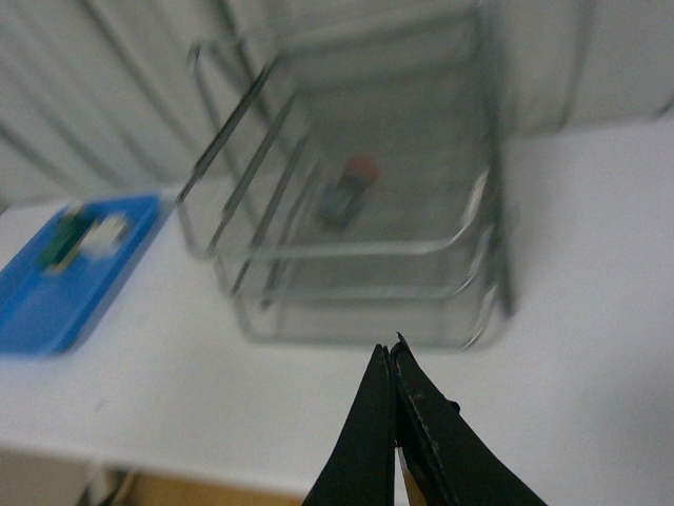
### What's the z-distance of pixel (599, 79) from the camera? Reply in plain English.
From where the picture was taken, pixel (599, 79) is about 48.1 centimetres away.

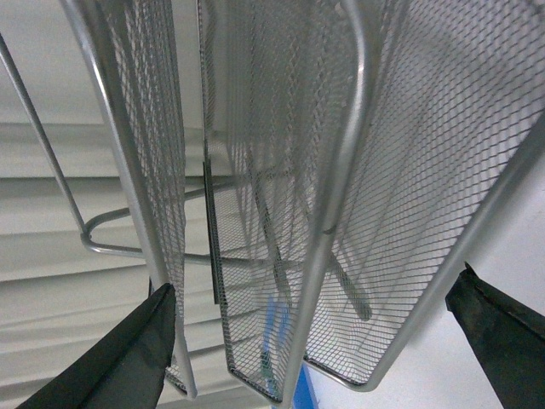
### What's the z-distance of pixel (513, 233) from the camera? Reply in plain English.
From where the picture was taken, pixel (513, 233) is about 14.3 centimetres away.

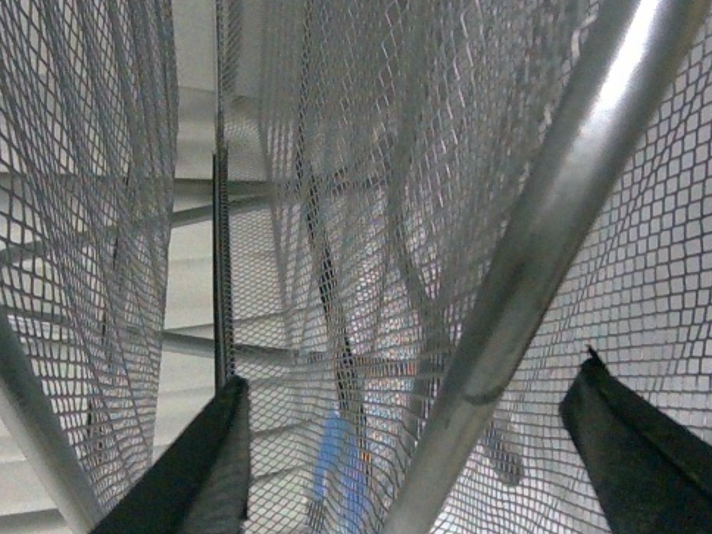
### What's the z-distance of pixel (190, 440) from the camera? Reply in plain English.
From where the picture was taken, pixel (190, 440) is about 8.1 centimetres away.

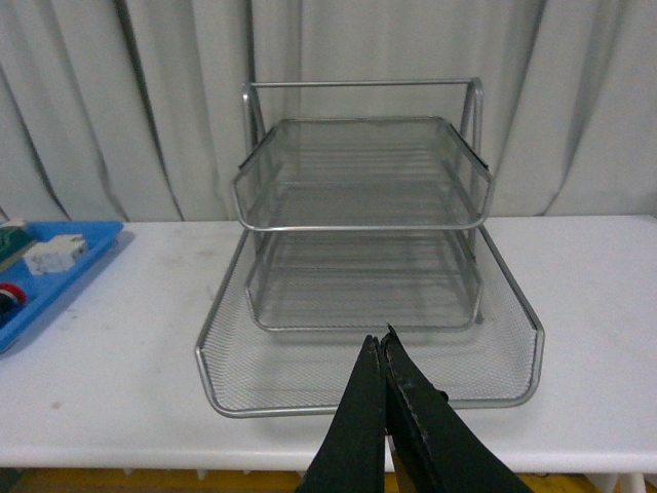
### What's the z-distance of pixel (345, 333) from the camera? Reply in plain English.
From where the picture was taken, pixel (345, 333) is about 48.8 centimetres away.

